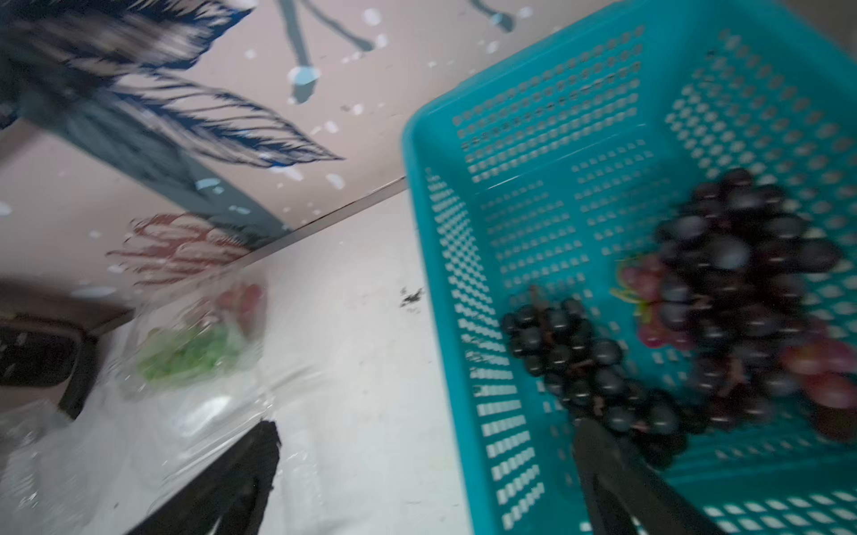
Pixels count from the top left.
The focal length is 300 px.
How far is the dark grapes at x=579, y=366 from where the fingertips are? The dark grapes at x=579, y=366 lie roughly 17.4 cm from the fingertips.
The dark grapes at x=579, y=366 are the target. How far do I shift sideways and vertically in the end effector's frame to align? The in-plane displacement from the gripper axis to the dark grapes at x=579, y=366 amounts to 11.3 cm right and 7.6 cm down.
